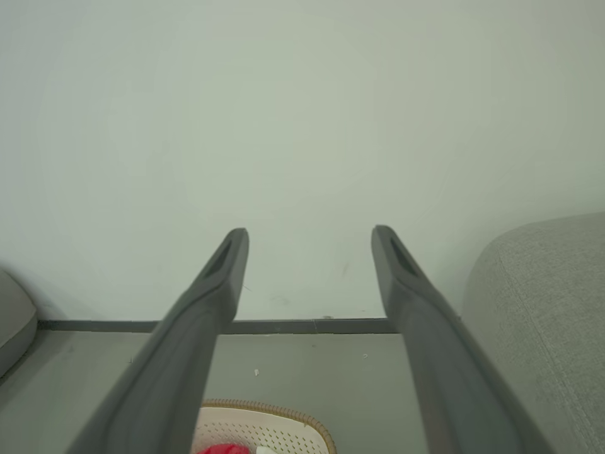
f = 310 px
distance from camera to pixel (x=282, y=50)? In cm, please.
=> 45.1 cm.
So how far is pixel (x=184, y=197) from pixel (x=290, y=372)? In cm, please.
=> 44.1 cm.
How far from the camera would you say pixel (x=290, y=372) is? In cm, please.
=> 69.1 cm.
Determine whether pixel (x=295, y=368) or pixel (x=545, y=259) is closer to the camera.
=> Pixel (x=545, y=259).
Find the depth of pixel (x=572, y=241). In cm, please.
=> 34.0 cm.
